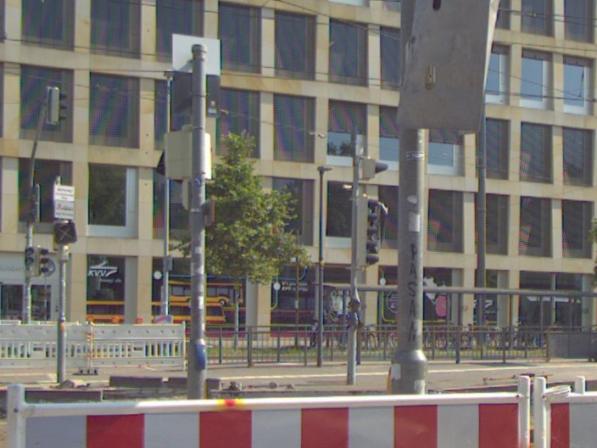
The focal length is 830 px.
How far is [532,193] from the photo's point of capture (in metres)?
44.2

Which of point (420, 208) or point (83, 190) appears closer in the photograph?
point (83, 190)

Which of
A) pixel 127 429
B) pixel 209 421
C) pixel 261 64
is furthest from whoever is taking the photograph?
pixel 209 421

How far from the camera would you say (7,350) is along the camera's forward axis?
18.0 metres

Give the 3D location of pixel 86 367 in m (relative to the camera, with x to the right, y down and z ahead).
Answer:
(-4.57, 2.98, 17.87)

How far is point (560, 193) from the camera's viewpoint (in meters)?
44.5

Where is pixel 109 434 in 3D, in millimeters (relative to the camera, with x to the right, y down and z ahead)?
(-2975, 3195, 12938)

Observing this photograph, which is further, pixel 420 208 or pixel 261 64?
pixel 420 208

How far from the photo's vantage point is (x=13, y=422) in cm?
1378

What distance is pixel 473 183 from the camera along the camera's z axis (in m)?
36.7

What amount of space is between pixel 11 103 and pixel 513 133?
24.5 meters

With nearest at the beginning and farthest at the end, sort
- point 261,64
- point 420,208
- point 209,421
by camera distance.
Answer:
point 261,64 < point 209,421 < point 420,208

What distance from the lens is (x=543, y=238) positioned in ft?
145

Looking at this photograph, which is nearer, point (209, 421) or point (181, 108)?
point (181, 108)

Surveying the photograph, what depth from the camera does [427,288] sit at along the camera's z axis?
4141cm

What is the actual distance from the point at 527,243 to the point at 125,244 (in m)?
20.9

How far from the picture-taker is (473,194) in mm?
36715

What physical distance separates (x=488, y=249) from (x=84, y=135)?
804 inches

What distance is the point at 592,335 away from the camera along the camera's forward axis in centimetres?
2339

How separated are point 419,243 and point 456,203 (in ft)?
9.84

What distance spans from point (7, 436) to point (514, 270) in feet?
112

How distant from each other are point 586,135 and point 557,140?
2080 millimetres

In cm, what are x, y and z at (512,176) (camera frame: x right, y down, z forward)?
(1102, -229, 4331)
